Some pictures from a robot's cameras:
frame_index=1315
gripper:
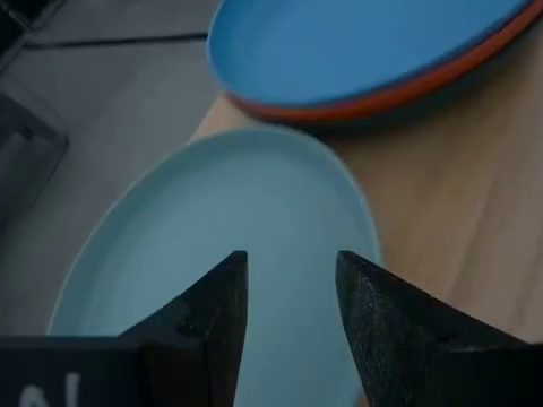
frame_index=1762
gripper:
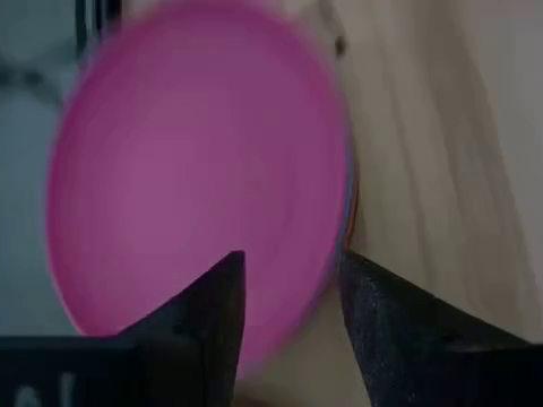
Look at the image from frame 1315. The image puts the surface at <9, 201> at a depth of 1.9 meters.
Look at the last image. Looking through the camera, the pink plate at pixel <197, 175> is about 0.2 meters away.
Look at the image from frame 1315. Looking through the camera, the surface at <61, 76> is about 2.5 meters away.
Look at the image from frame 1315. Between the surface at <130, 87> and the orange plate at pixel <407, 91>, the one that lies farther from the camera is the surface at <130, 87>.
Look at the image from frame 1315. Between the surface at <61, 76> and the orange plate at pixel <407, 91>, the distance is 2.9 meters.
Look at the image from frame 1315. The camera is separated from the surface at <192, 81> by 1.8 meters.
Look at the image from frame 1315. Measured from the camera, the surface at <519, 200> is 0.2 meters away.
